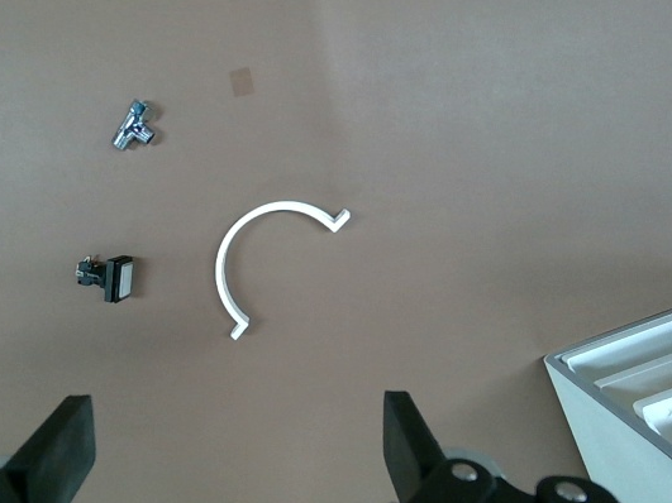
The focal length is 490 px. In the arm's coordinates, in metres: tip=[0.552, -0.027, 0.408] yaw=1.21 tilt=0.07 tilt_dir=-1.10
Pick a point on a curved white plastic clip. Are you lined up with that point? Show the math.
Curved white plastic clip: pixel (277, 206)
Spot straight below the gripper: (279, 222)
Gap right in the picture ≈ -0.001 m
Gap up in the picture ≈ 0.021 m
Picture right, in the arm's axes = (cos(yaw), sin(yaw)) = (cos(1.21), sin(1.21)) = (0.353, 0.936)
Picture up, in the arm's axes = (-sin(yaw), cos(yaw)) = (-0.936, 0.353)
Move = gap right × picture right + gap up × picture up = -0.001 × (0.353, 0.936) + 0.021 × (-0.936, 0.353) = (-0.020, 0.006) m
Target = tip + move = (0.552, -0.027) + (-0.020, 0.006) = (0.532, -0.021) m
Distance to move = √((-0.020)² + 0.006²) = 0.021 m
Lined up (within 0.02 m)? 0.021 ≥ 0.02, so no
